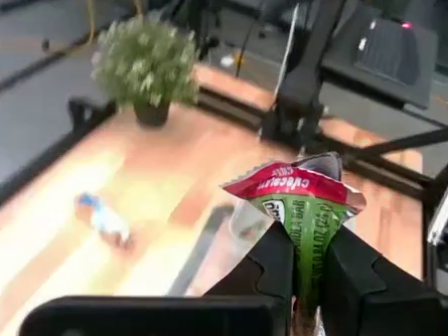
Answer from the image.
In the real scene, the small leafy plant @ <146, 63> and the granola bar @ <296, 194> are separated by 21.9 inches, point to point.
The range from the camera to the small leafy plant @ <146, 63> is 23.1 inches.
Relative to the camera, the surface at <402, 24> sits at a depth of 47.6 inches.
Comparing the surface at <236, 81> and the granola bar @ <296, 194>, the smaller distance from the camera belongs to the granola bar @ <296, 194>.
From the viewpoint of this photo, the surface at <404, 232> is 25.2 inches away.
In the real scene, the surface at <339, 130> and the surface at <402, 24> are separated by 28.0 inches, point to point.
From the viewpoint of this photo, the surface at <339, 130> is 32.9 inches away.
Along the camera's viewing axis, the surface at <102, 293> is 19.5 inches out.
